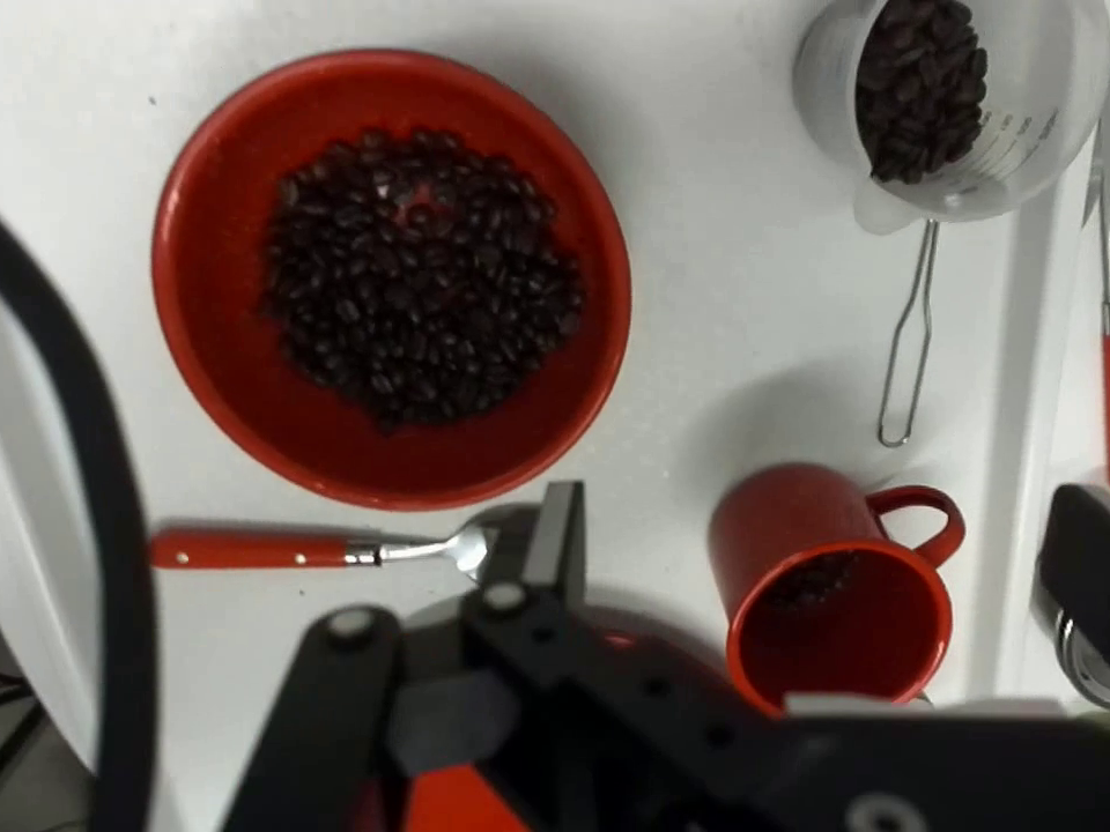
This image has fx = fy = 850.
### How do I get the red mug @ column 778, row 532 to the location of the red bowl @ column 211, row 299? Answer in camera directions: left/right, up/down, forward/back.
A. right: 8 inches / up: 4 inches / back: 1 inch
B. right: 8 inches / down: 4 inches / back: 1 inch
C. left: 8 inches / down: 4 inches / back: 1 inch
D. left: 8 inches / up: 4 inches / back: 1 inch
D

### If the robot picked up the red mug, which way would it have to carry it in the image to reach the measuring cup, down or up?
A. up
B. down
A

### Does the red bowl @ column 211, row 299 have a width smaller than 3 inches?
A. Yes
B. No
B

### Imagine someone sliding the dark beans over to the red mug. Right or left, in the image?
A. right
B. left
A

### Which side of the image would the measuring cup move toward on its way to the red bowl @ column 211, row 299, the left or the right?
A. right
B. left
B

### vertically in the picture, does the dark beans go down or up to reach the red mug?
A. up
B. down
B

